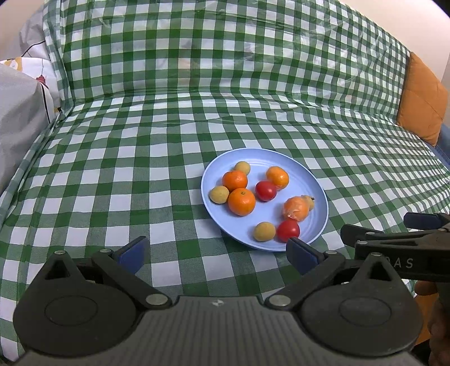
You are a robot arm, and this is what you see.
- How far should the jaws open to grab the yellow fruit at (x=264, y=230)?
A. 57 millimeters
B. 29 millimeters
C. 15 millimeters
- B. 29 millimeters
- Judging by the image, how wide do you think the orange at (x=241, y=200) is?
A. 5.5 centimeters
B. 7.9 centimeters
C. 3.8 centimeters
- C. 3.8 centimeters
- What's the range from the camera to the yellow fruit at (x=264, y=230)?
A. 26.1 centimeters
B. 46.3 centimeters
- A. 26.1 centimeters
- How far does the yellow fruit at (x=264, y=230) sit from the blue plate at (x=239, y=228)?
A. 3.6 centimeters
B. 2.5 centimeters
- A. 3.6 centimeters
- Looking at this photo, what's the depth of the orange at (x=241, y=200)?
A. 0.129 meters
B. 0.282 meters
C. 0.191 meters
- B. 0.282 meters
